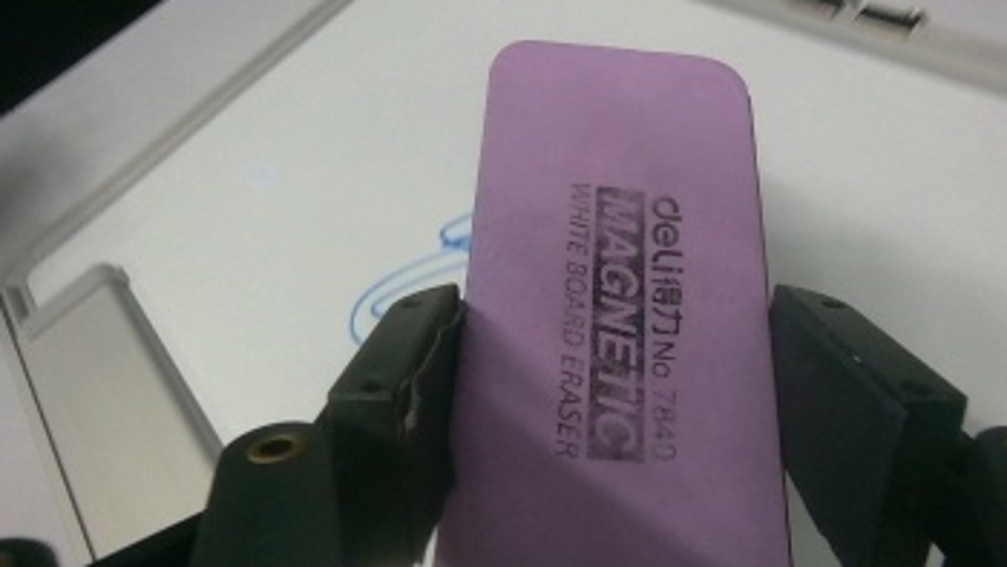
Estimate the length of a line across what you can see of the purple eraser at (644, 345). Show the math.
True size ≈ 4.5 cm
Endpoints: (464, 345), (769, 345)
Size in pixels = 769 − 464 = 305 px
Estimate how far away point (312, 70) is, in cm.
29.7
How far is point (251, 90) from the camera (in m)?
0.31
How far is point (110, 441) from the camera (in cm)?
21.5
